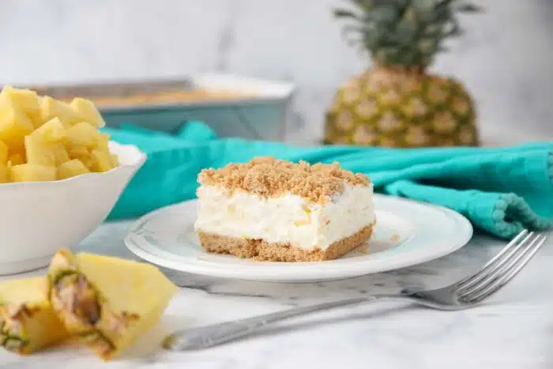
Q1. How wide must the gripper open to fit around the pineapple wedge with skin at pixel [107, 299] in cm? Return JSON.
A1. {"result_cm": 5.0}

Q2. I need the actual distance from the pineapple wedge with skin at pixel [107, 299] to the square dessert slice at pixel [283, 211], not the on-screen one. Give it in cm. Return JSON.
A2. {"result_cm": 14.8}

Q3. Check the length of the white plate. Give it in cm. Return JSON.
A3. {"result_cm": 18.1}

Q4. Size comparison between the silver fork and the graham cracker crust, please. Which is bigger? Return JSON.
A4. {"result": "silver fork"}

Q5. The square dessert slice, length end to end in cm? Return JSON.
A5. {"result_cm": 9.4}

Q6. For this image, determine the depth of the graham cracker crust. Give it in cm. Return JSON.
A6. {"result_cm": 62.5}

